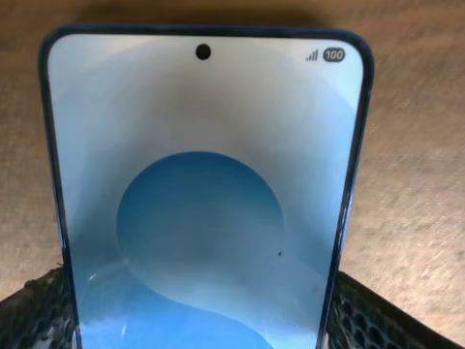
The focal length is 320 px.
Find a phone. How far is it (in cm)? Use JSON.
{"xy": [205, 116], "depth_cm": 7.1}
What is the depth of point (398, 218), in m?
0.091
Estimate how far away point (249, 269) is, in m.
0.087
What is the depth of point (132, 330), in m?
0.092
